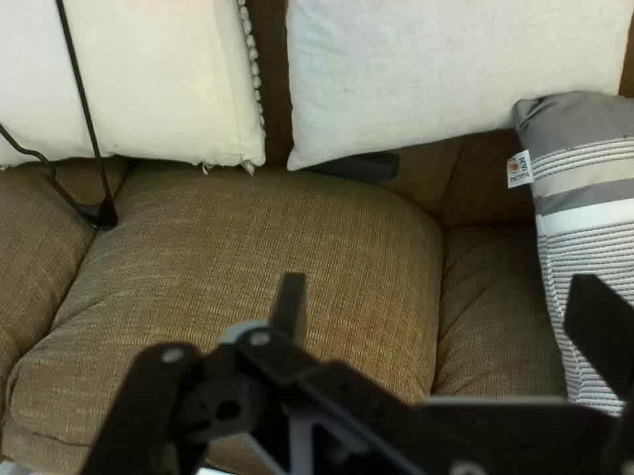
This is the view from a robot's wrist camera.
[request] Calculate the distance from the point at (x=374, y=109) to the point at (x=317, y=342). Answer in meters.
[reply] 0.296m
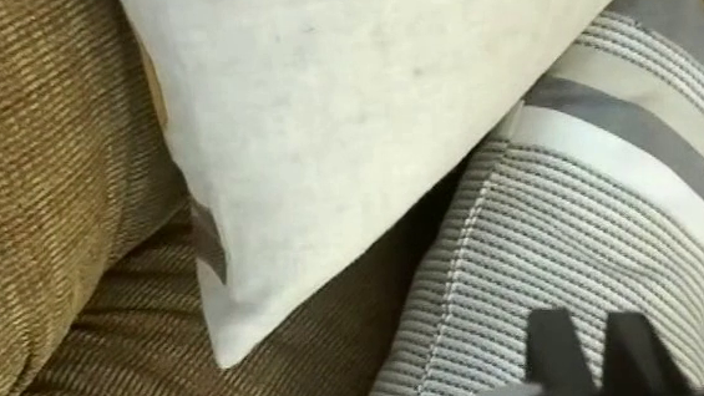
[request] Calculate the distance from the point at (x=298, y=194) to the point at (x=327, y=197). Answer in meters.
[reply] 0.013m
